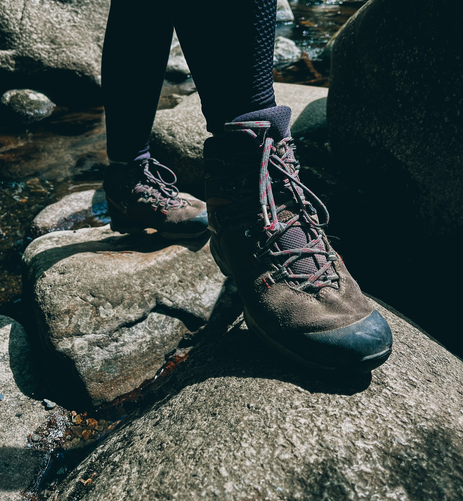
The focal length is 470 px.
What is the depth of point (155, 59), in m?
0.495
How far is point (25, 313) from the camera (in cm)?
61.3
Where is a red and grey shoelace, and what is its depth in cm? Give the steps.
Pixel: (296, 220)
Endpoints: (255, 121), (315, 288)
Apparent size = sqrt((315 - 255)^2 + (288 - 121)^2) = 177 px
Real size ≈ 15.4 cm
Distance = focal length * real size / apparent size = 470 * 15.4 / 177 = 40.9 cm
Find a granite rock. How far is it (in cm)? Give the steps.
Pixel: (118, 301)
Endpoints: (33, 304), (217, 298)
Apparent size = sqrt((217 - 33)^2 + (304 - 298)^2) = 184 px
Real size ≈ 21.7 cm
Distance = focal length * real size / apparent size = 470 * 21.7 / 184 = 55.4 cm
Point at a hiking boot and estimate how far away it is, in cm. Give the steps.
Pixel: (284, 250)
Endpoints: (226, 124), (344, 368)
Apparent size = sqrt((344 - 226)^2 + (368 - 124)^2) = 271 px
Real size ≈ 23.6 cm
Distance = focal length * real size / apparent size = 470 * 23.6 / 271 = 40.9 cm
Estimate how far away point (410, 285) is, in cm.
56.4
